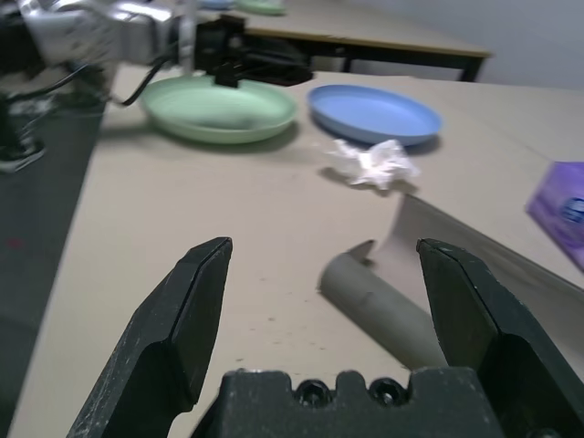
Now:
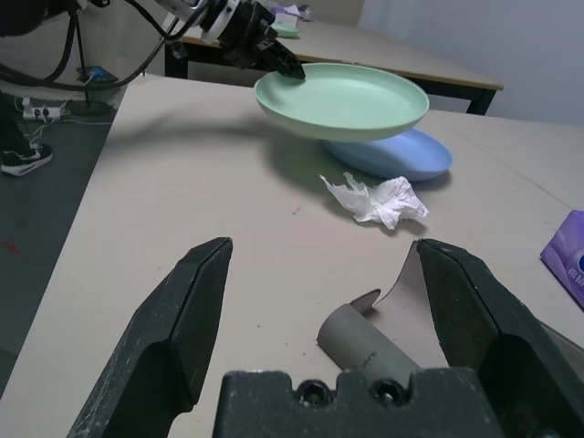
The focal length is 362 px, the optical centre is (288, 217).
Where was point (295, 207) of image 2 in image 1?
[289, 176]
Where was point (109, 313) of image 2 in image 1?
[123, 274]
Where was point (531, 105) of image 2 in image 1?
[521, 70]
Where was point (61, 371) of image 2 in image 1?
[85, 324]
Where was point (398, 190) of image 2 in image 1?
[388, 152]
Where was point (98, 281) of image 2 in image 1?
[109, 247]
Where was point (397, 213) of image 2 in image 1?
[388, 175]
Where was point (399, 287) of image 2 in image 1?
[392, 240]
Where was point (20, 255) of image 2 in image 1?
[22, 250]
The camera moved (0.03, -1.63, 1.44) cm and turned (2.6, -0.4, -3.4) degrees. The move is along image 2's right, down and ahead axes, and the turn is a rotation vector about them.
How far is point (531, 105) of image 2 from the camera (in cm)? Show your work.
Same point in image 1: (521, 70)
Lens distortion: small
Corrected for the turn = (521, 70) rotated by (-2.6, 0.4, 3.4) degrees = (528, 102)
Parallax in x = 528 − 531 = -3 px, too small to triangulate
Depth ≈ 152.0 cm
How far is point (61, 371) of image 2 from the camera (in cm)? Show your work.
Same point in image 1: (85, 324)
Lens distortion: small
Corrected for the turn = (85, 324) rotated by (-2.6, 0.4, 3.4) degrees = (79, 329)
Parallax in y = 329 − 371 = -42 px
Pixels from centre = 329 − 217 = 112 px
Depth = (focal length × move down − pixels from centre × move ahead) ÷ parallax = (362 × (-1.63) − 112 × 1.44) ÷ (-42) = (-590.06 − 161.28) ÷ (-42) = -751.34 ÷ (-42) = 17.9 cm
